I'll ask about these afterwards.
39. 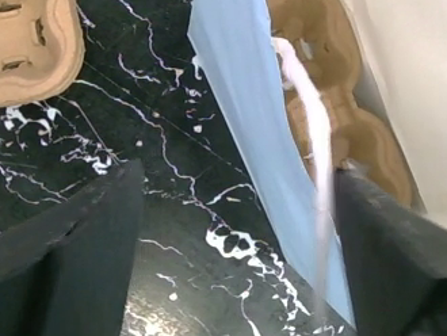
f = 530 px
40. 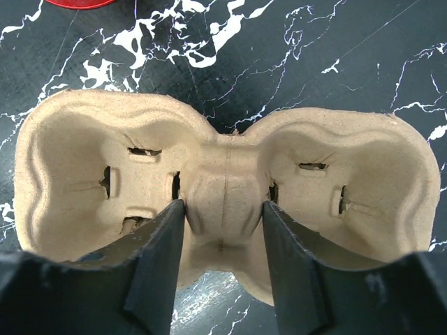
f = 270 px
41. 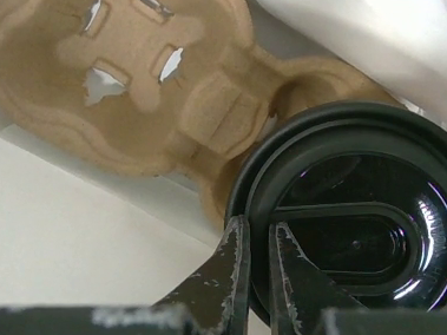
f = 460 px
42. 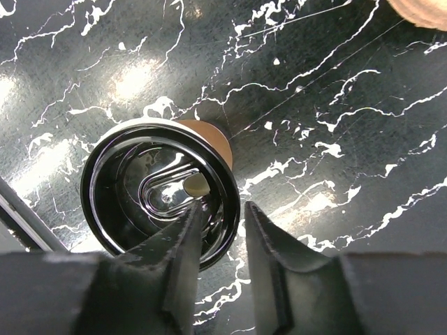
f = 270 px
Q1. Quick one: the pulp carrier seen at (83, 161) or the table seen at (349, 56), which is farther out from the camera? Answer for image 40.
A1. The table.

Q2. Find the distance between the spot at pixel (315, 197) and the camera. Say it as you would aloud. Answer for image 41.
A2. Sixteen centimetres.

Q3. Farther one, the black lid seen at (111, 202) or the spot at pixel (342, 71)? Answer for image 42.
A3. The spot at pixel (342, 71).

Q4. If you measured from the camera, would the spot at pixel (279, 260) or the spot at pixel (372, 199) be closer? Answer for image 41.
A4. The spot at pixel (279, 260).

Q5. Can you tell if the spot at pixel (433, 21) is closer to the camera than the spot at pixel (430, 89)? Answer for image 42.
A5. Yep.

